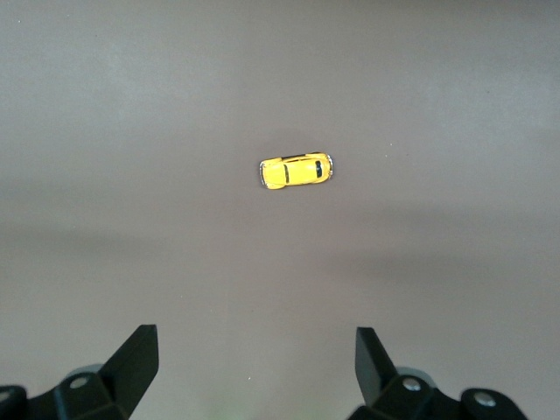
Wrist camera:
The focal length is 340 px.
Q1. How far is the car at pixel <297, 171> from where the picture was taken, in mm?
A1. approx. 514 mm

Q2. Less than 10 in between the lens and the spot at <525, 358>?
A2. nope

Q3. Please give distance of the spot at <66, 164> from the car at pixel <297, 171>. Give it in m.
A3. approx. 0.378 m

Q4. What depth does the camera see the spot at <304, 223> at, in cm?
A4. approx. 56.9 cm

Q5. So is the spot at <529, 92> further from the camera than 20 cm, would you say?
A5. yep

